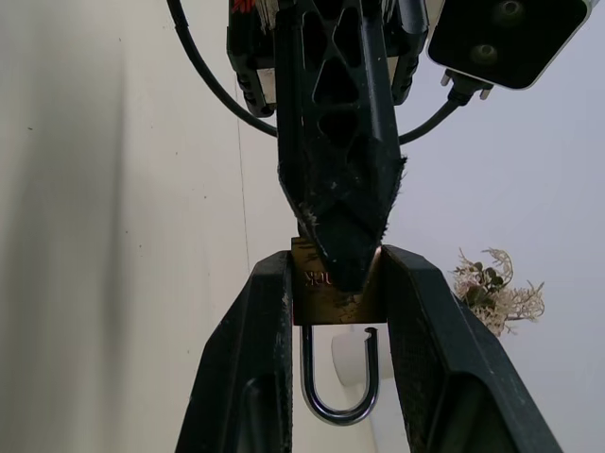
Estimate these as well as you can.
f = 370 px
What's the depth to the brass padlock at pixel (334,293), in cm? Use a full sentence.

Along the camera's viewing axis, the brass padlock at pixel (334,293) is 9.1 cm out.

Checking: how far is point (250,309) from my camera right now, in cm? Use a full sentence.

The depth of point (250,309) is 7.1 cm.

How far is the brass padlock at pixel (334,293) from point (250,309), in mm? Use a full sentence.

The direct distance between the brass padlock at pixel (334,293) and point (250,309) works out to 27 mm.

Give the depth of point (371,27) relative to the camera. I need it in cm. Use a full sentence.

From where the picture was taken, point (371,27) is about 8.3 cm away.

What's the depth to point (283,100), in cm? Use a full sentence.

Point (283,100) has a depth from the camera of 8.4 cm.

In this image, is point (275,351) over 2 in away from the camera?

Yes.

